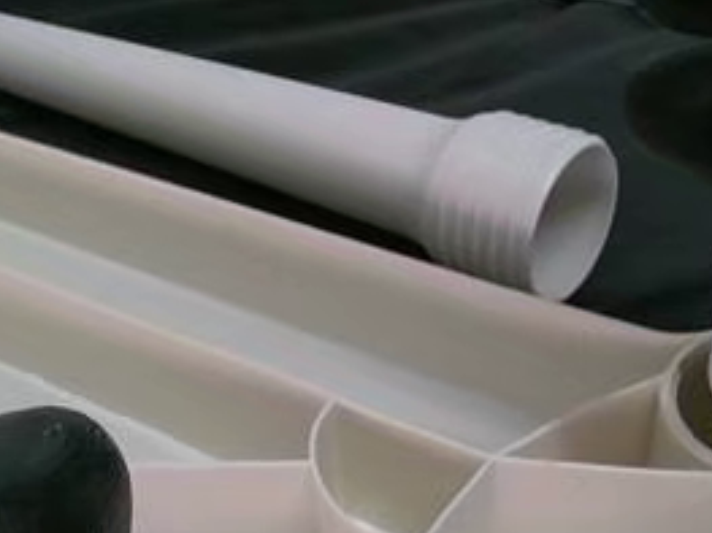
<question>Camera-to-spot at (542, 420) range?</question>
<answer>23.0 centimetres</answer>
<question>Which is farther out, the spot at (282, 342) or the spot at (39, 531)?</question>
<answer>The spot at (282, 342)</answer>
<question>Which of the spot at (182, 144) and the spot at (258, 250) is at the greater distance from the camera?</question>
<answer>The spot at (182, 144)</answer>
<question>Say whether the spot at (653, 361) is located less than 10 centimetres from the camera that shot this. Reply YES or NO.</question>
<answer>NO</answer>
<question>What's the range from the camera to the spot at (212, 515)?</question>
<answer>20.0 centimetres</answer>
